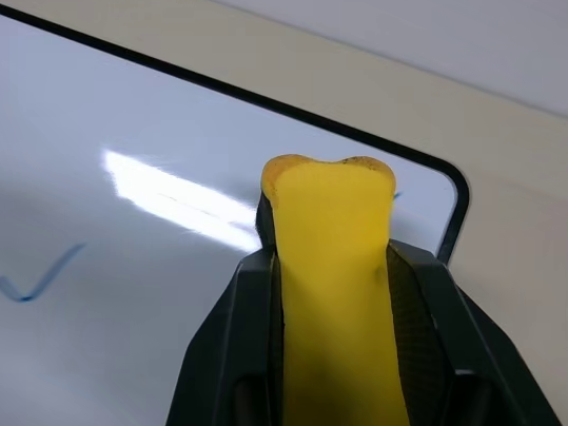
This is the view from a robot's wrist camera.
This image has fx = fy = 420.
(1) What's the distance to the spot at (x=464, y=305) from the camera position in mm? Roughly is fine.
Solution: 71 mm
(2) Distance from camera: which is greater, the spot at (x=232, y=337) or the spot at (x=307, y=174)?
Solution: The spot at (x=307, y=174)
(3) From the spot at (x=279, y=208), how far is the yellow block seen at (x=334, y=315) in mm? Roughly is fine.
Solution: 28 mm
(4) From the camera, how far is the yellow block seen at (x=334, y=315) in mm? Roughly is fine.
Solution: 91 mm
(5) Depth estimate for the spot at (x=207, y=355), please. In mm, please. Roughly is fine.
Solution: 65 mm
(6) From this vantage point, how far off is the spot at (x=293, y=367) in mm? Roughly is fine.
Solution: 86 mm
